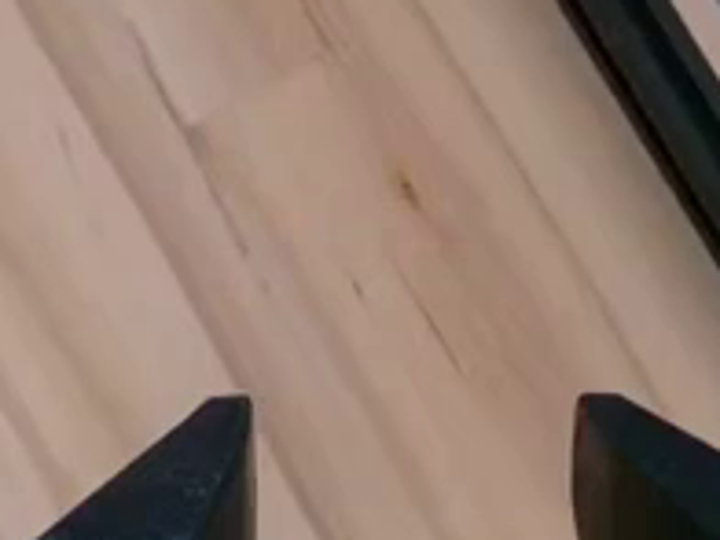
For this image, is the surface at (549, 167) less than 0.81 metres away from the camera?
Yes
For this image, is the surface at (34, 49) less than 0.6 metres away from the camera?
Yes
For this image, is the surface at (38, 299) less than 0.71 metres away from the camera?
Yes
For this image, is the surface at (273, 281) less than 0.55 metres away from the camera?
Yes
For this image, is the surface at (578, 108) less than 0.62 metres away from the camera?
Yes
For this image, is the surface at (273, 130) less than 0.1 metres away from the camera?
No
